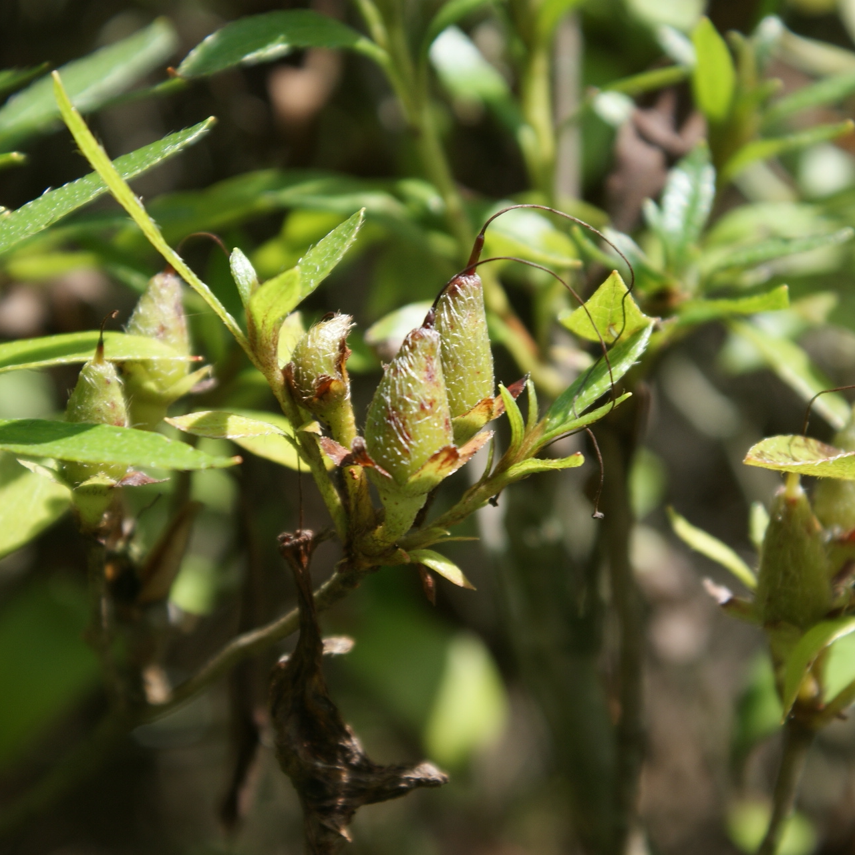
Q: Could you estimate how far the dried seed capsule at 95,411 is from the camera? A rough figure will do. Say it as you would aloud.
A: Eleven centimetres
